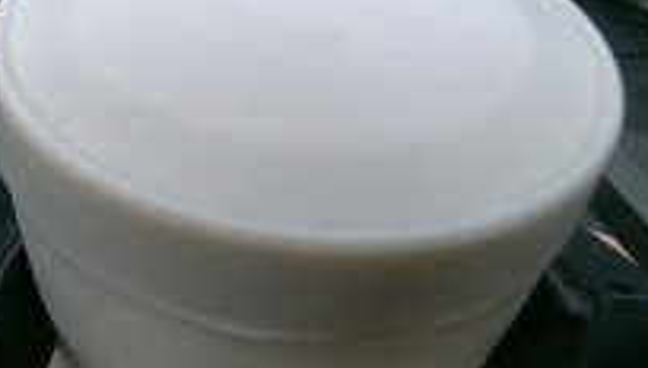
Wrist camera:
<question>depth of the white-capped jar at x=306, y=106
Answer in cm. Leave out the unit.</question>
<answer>6</answer>
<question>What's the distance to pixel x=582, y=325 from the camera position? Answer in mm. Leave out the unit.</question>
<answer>74</answer>
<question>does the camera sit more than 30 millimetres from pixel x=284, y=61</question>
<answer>yes</answer>
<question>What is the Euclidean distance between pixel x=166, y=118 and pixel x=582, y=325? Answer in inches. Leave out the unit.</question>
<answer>2</answer>
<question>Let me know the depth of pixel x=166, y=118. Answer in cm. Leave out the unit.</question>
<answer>5</answer>
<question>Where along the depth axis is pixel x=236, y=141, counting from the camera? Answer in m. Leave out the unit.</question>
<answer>0.05</answer>
